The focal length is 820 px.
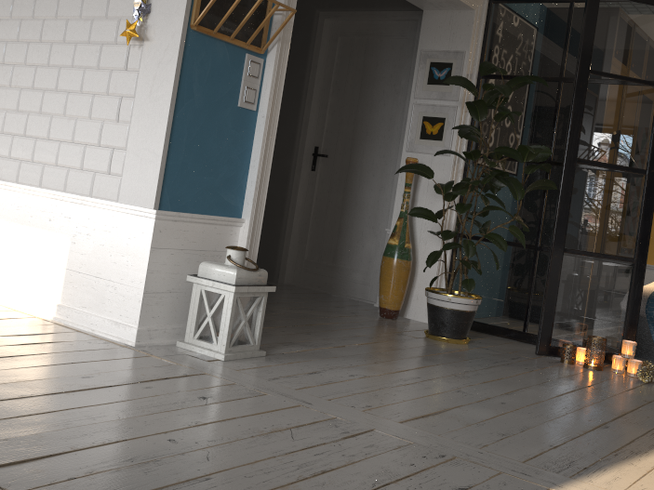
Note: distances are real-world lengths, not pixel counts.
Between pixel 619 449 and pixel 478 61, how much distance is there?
3.36m

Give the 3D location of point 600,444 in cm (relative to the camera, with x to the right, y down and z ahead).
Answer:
(102, 74, 311)

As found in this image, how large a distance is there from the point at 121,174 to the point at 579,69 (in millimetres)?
2827

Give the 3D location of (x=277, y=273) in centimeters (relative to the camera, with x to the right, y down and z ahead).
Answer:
(-41, 24, 691)

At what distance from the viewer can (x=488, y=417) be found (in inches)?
130

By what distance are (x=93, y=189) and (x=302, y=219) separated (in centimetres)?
320

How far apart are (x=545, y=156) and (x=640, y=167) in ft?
1.90

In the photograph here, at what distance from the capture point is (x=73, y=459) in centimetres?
218

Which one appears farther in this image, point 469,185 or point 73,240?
point 469,185

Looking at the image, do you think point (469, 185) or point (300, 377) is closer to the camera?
point (300, 377)

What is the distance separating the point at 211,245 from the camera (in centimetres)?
392

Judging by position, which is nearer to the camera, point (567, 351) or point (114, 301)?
point (114, 301)

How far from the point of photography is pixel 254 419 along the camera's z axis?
2772 millimetres

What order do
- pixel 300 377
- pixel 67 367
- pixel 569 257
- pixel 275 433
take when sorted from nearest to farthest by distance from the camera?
pixel 275 433 → pixel 67 367 → pixel 300 377 → pixel 569 257

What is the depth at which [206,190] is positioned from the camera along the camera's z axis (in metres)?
3.84

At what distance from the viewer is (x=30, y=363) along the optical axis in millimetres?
3090

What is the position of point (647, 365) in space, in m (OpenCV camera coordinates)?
(1.80, 0.68, 4.65)

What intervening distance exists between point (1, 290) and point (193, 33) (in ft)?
5.44

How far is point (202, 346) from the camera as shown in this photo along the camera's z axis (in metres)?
3.69

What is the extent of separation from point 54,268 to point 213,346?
926 millimetres

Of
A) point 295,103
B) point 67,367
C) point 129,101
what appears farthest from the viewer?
point 295,103

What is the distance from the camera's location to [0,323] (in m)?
3.72

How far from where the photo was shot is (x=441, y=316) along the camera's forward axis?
16.5 feet
